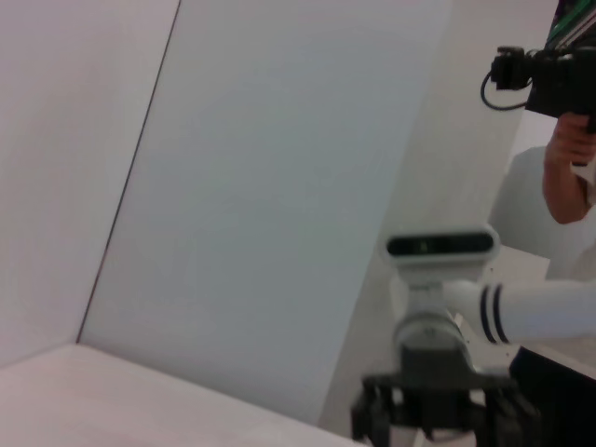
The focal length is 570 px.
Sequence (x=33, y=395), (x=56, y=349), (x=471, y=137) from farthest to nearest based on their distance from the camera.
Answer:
(x=471, y=137)
(x=56, y=349)
(x=33, y=395)

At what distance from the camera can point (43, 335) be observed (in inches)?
29.96

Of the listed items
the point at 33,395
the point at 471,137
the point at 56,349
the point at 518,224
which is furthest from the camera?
the point at 518,224

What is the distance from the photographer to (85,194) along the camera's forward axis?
756 mm

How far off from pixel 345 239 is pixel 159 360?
1.106 ft

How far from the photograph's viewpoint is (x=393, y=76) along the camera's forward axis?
2.816ft

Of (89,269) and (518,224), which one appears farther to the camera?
(518,224)

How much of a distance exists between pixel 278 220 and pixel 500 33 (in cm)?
145.2

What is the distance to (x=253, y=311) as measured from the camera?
0.86 meters

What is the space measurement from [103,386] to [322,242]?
0.36m

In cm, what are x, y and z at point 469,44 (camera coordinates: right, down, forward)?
(60.1, -61.5, 193.3)

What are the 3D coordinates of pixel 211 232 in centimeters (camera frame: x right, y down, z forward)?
(-12.2, 1.0, 86.2)

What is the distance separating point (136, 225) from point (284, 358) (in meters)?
0.30

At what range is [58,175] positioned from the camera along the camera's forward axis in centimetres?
68.3

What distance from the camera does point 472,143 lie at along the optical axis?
1.88m

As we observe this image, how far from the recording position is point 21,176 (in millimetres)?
616

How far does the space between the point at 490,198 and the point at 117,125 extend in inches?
54.97

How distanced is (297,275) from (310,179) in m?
0.15

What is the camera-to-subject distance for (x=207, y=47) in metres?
0.87

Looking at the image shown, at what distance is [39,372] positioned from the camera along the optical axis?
734 millimetres

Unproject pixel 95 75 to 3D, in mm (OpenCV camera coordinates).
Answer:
(-241, -184, 701)

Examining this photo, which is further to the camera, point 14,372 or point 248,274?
point 248,274

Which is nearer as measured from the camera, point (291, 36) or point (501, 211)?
point (291, 36)
